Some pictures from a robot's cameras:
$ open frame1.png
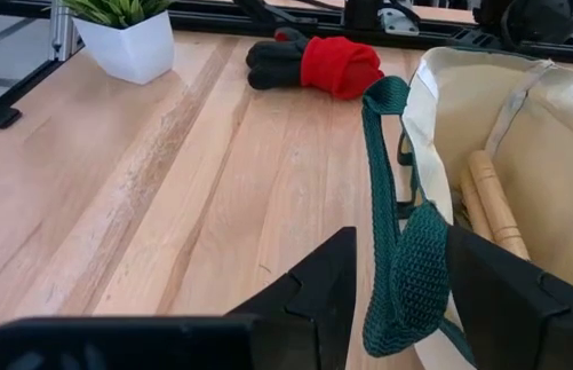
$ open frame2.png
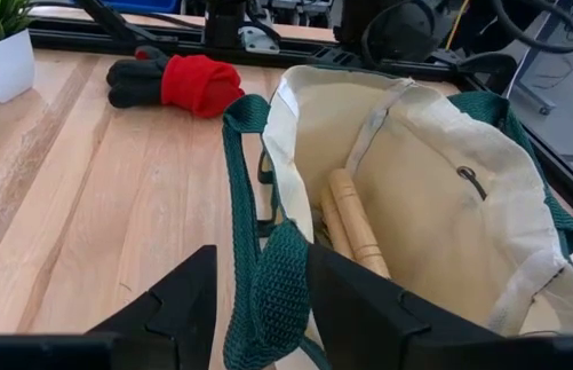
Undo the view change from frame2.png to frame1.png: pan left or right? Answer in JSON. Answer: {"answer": "right"}
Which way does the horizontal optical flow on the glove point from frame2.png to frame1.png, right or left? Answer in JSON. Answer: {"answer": "right"}
